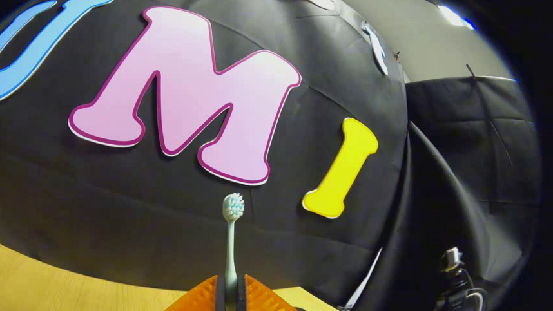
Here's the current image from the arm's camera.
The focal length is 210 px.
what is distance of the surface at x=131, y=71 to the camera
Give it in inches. around 9.6 inches
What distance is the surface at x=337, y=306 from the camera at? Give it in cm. around 59.9 centimetres
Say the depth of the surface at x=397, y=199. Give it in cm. around 74.2 centimetres
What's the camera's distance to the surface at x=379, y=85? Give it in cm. around 67.6 centimetres
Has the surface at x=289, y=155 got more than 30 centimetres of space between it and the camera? yes
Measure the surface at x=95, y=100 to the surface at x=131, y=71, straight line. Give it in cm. around 7.7 centimetres
